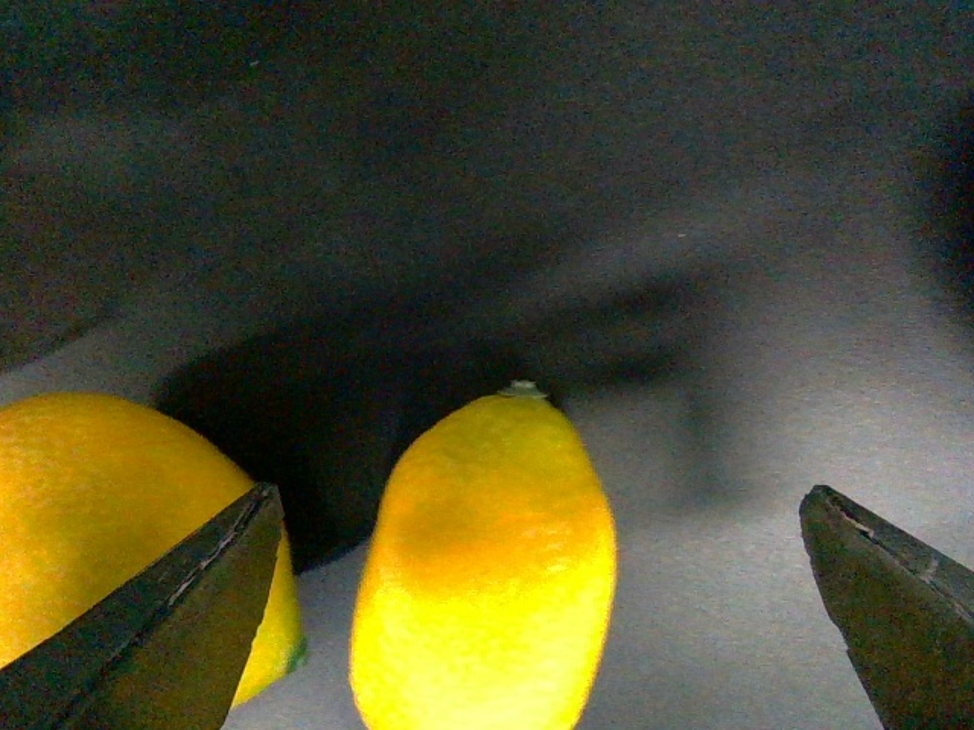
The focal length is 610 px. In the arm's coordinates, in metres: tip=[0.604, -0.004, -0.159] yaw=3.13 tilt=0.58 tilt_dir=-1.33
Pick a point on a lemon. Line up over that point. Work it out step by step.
Lemon: at (484, 601)
Going straight down, the gripper lands at: (538, 497)
Gap right in the picture ~ -0.008 m
Gap up in the picture ~ -0.017 m
Picture right, in the arm's axes = (cos(yaw), sin(yaw)) = (cos(3.13), sin(3.13)) = (-1.000, 0.012)
Picture up, in the arm's axes = (-sin(yaw), cos(yaw)) = (-0.012, -1.000)
Move = gap right * picture right + gap up * picture up = -0.008 * (-1.000, 0.012) + (-0.017) * (-0.012, -1.000) = (0.008, 0.017) m
New position = tip + move = (0.604, -0.004) + (0.008, 0.017) = (0.612, 0.013) m
Distance to move = sqrt(0.008**2 + 0.017**2) = 0.019 m
Lined up already (within 0.02 m)? 0.019 < 0.02, so yes
